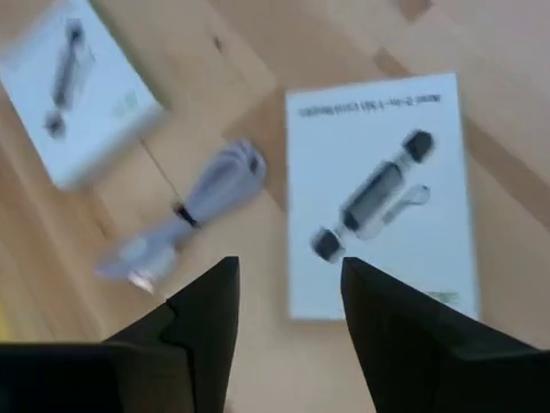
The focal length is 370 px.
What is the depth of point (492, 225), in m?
0.17
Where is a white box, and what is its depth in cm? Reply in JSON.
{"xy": [402, 227], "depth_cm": 17.0}
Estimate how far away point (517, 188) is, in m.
0.17
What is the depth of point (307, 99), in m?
0.19
